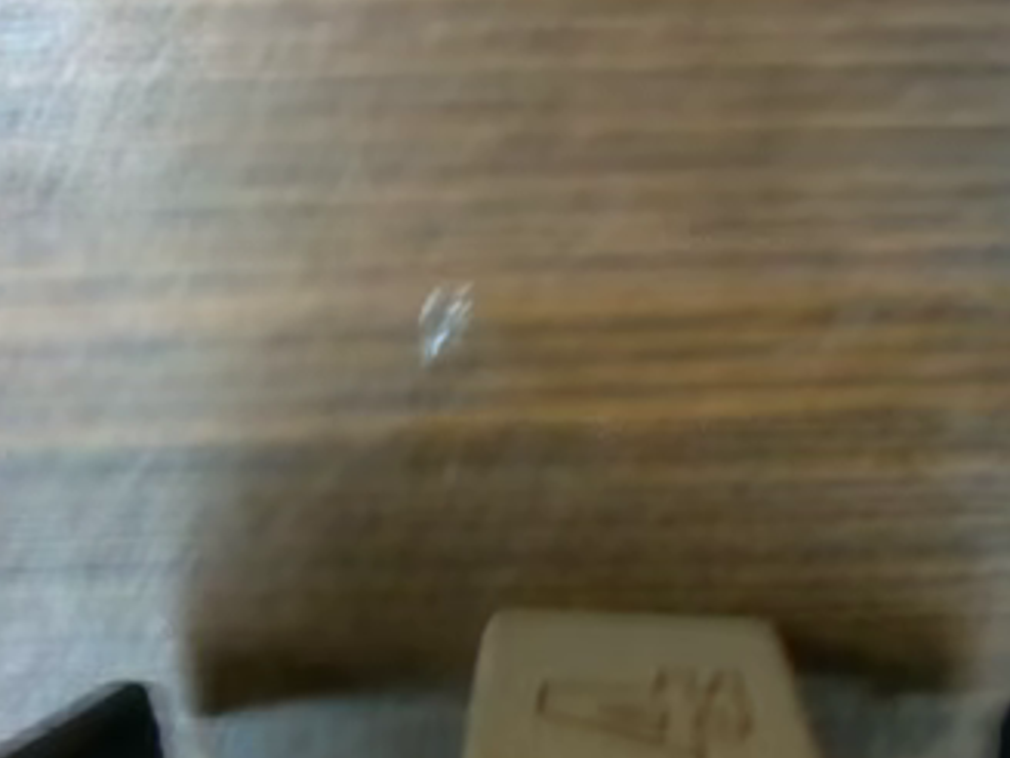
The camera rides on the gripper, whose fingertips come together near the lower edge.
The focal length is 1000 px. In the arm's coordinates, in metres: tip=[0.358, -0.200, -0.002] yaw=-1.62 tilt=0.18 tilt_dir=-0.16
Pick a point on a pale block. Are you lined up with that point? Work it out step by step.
Pale block: at (626, 737)
Where the gripper would land: (591, 682)
Error right in the picture ≈ 0.003 m
Error up in the picture ≈ 0.007 m, ignoring height (the point only appears below the landing spot because of the viewpoint)
Picture right, in the arm's axes = (cos(yaw), sin(yaw)) = (cos(-1.62), sin(-1.62)) = (-0.049, -0.999)
Picture up, in the arm's axes = (-sin(yaw), cos(yaw)) = (0.999, -0.049)
Move = error right · picture right + error up · picture up = 0.003 · (-0.049, -0.999) + 0.007 · (0.999, -0.049) = (0.007, -0.003) m
Target = tip + move = (0.358, -0.200) + (0.007, -0.003) = (0.365, -0.203) m
Distance to move = √(0.007² + (-0.003)²) = 0.008 m
Lined up (within 0.02 m)? 0.008 < 0.02, so yes
